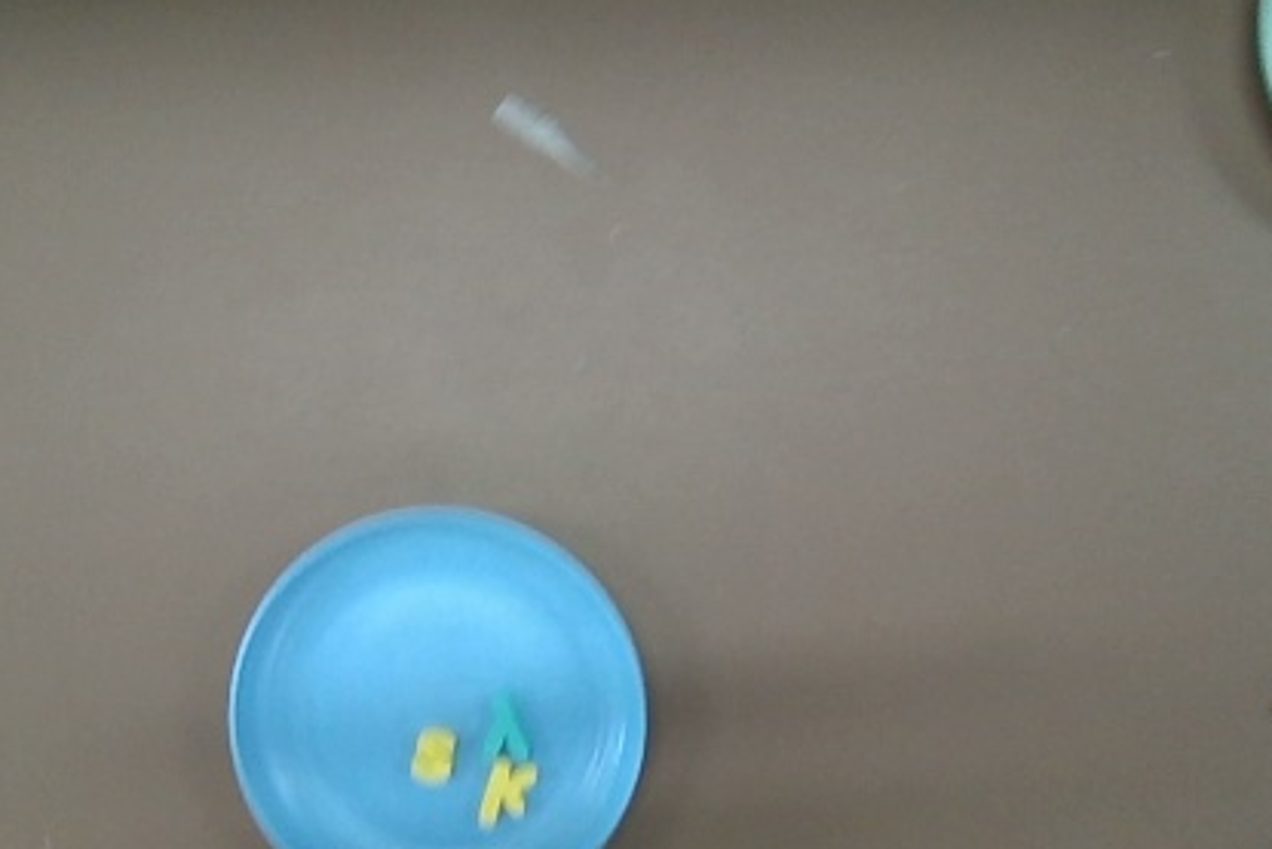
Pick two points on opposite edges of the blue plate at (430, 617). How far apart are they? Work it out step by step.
True size ~ 19.6 cm
Edge pixels: (231, 718), (645, 718)
Size in the image = 645 - 231 = 414 px
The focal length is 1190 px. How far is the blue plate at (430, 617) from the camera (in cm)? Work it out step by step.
Distance from the camera = focal length * true size / size in the image = 1190 * 19.6 / 414 = 56.3 cm
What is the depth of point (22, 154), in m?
0.579
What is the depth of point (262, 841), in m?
0.590
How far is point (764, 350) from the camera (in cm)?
57.1
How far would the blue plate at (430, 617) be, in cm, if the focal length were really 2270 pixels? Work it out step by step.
Distance from the camera = focal length * true size / size in the image = 2270 * 19.6 / 414 = 107.5 cm
